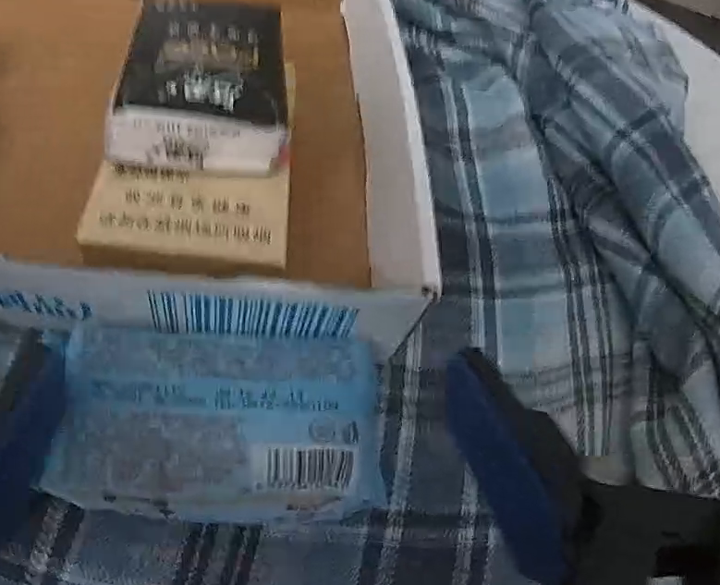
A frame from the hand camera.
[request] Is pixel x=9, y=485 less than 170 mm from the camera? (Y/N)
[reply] Y
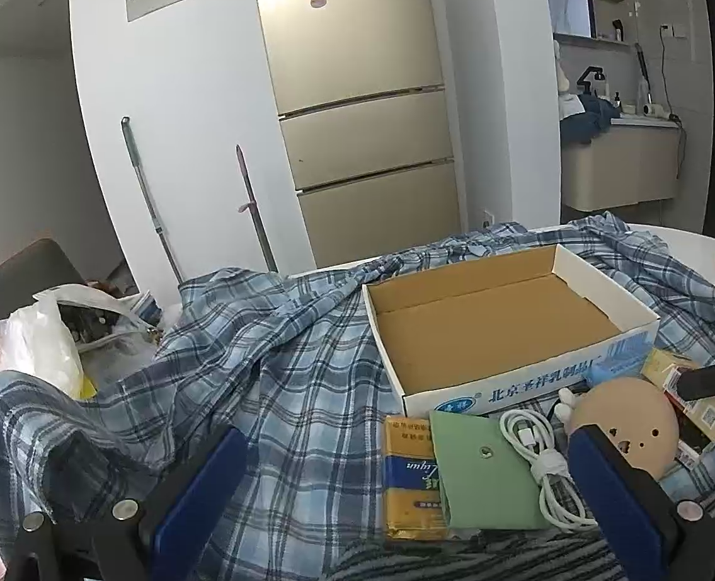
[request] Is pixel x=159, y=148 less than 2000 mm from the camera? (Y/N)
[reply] Y
